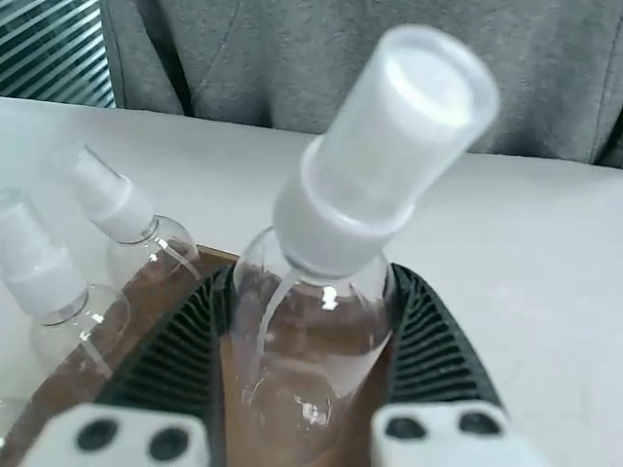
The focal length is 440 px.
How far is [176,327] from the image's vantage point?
0.340ft

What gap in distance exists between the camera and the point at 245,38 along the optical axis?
1.226ft

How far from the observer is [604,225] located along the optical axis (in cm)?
34.4

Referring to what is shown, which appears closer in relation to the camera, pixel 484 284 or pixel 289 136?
pixel 484 284

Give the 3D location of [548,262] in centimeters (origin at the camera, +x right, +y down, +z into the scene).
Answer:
(16.6, 2.1, 32.2)

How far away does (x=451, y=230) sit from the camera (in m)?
0.35

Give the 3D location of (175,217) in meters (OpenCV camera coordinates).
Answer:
(-0.129, -0.015, 0.390)

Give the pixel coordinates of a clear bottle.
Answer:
(326, 322)

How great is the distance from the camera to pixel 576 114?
0.35 meters

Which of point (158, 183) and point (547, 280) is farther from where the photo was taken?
point (158, 183)

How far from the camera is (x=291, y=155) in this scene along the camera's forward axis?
0.44 m

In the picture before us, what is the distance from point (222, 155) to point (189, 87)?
0.08 metres

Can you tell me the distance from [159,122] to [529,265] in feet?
1.36

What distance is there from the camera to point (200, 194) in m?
0.41

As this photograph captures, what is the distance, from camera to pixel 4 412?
0.27m

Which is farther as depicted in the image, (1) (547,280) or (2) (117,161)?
(2) (117,161)

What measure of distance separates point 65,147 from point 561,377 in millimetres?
510

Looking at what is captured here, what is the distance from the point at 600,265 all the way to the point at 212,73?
36.4 cm
